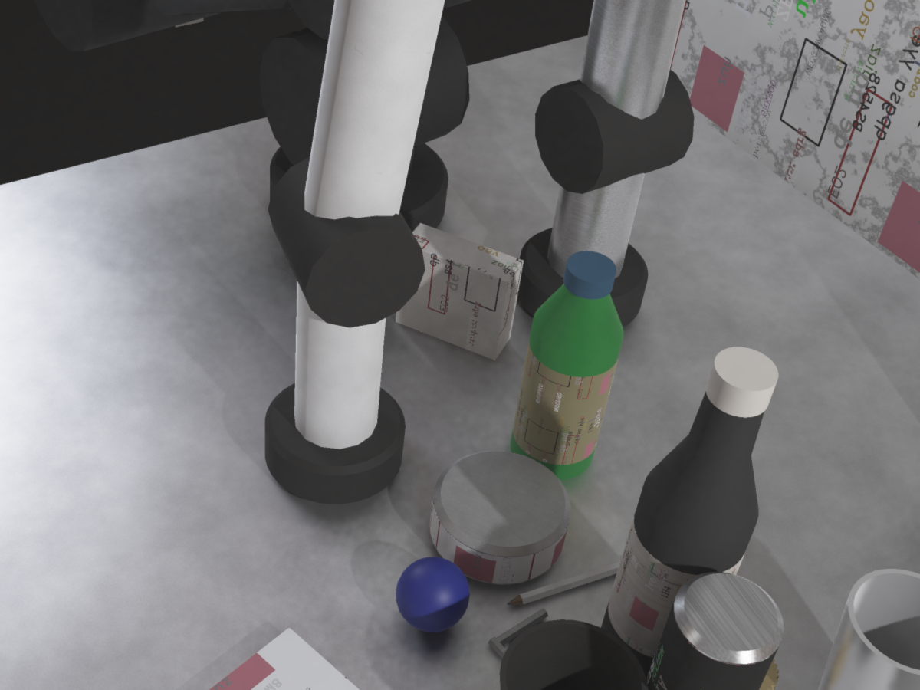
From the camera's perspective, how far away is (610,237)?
911mm

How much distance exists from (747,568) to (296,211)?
361mm

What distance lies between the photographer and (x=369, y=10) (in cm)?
60.0

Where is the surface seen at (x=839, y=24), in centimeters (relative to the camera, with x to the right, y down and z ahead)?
(35.8, -30.1, 119.1)

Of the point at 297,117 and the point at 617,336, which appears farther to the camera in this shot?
the point at 297,117

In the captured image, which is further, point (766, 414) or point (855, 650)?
point (766, 414)

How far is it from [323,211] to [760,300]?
0.452 m

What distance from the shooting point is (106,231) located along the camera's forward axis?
98.3 centimetres

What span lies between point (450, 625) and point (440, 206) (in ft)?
1.303

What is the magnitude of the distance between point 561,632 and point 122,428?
33.7cm

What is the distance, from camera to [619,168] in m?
0.851

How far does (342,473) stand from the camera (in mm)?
779

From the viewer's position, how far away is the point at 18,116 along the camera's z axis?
2.579 meters

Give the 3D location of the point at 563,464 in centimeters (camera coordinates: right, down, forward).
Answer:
(6.7, 7.8, 82.7)

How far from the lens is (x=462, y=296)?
0.893 m

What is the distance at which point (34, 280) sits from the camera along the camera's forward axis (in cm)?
93.1

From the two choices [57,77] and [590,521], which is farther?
[57,77]

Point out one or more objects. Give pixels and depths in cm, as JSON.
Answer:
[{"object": "hex key", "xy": [515, 631], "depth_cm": 73.8}, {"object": "ball", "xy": [432, 594], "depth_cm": 71.0}]
